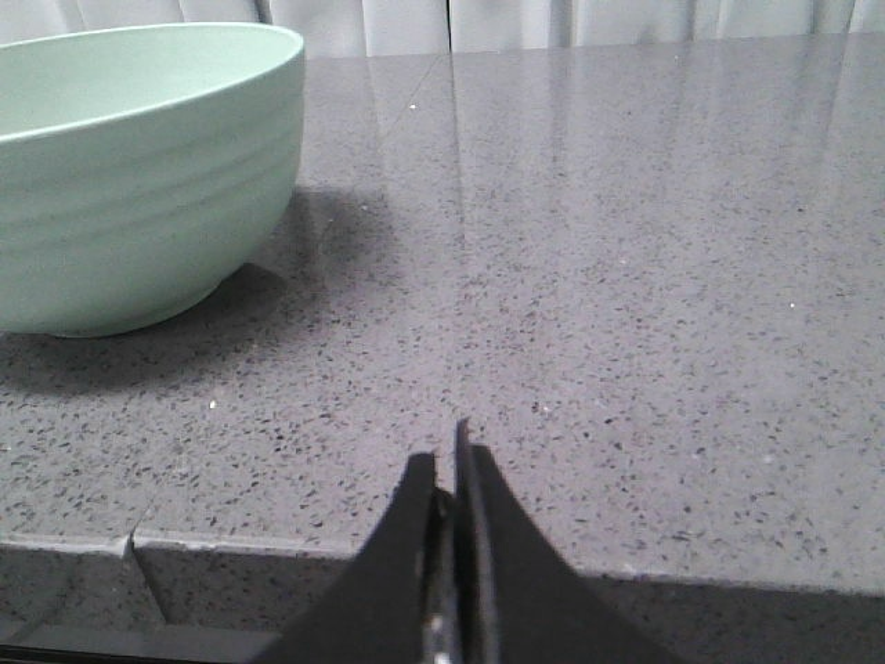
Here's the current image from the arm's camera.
Which way should the end effector shift to line up with the bowl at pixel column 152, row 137, left or right? Reply in plain English.
Measured against the claw, the bowl lies left.
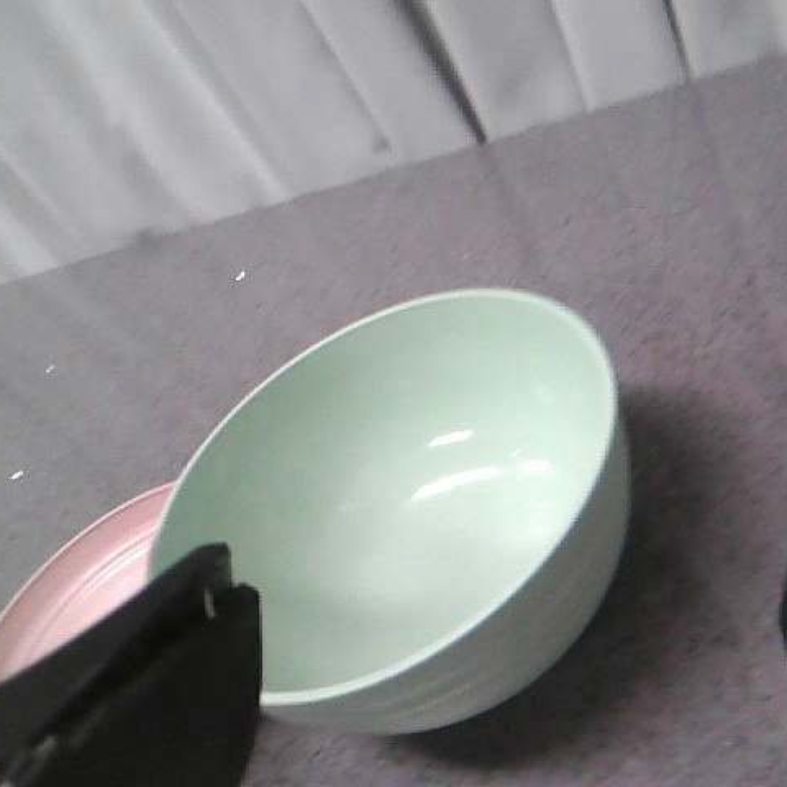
Which way should the end effector shift to line up with the bowl at pixel column 413, row 491, left or right? Reply in plain English.
Measured against the claw, the bowl at pixel column 413, row 491 lies left.
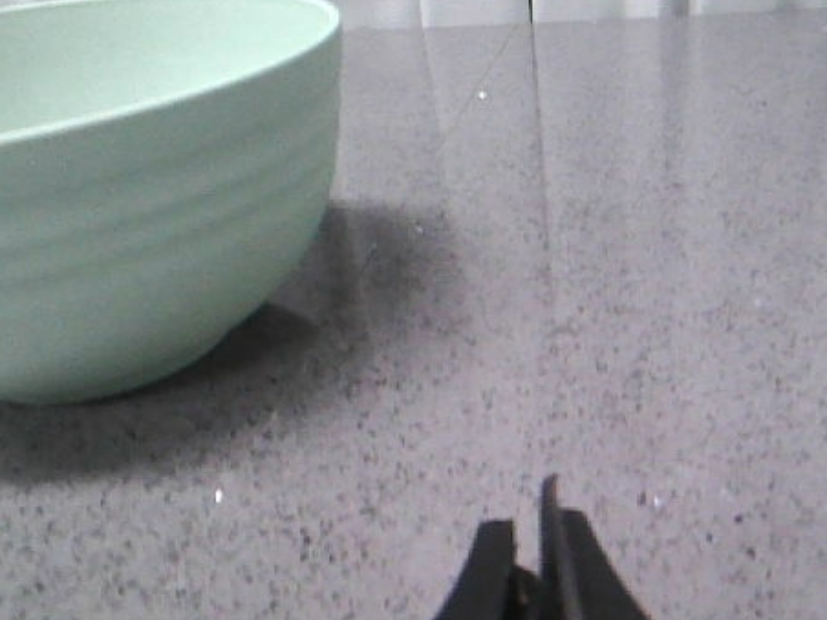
Which way should the end effector shift to line up with the bowl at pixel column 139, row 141, left or right? Reply in plain English.
Measured against the claw, the bowl lies left.
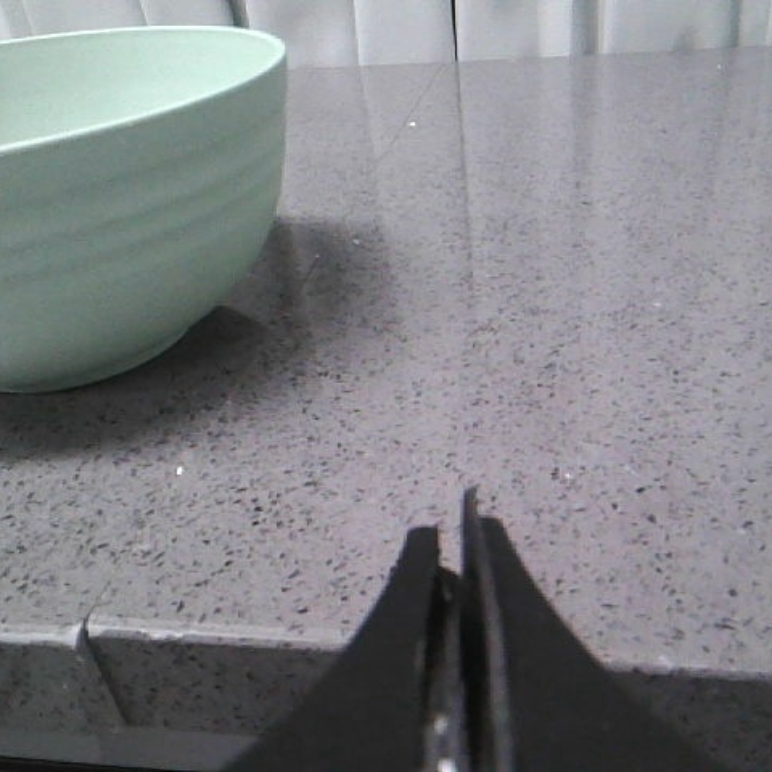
Which way should the end effector shift to line up with the bowl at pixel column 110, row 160, left or right? Reply in plain English.
Measured against the claw, the bowl lies left.
